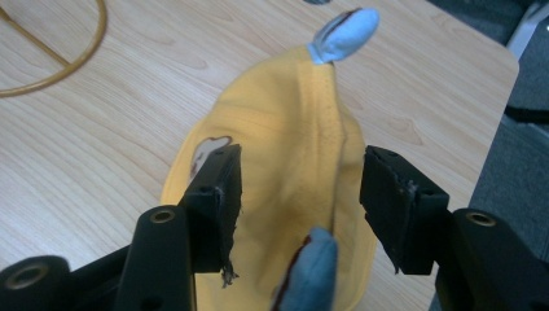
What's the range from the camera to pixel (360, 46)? 5.4 inches
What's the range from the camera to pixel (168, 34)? 10.9 inches
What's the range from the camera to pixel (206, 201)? 2.8 inches
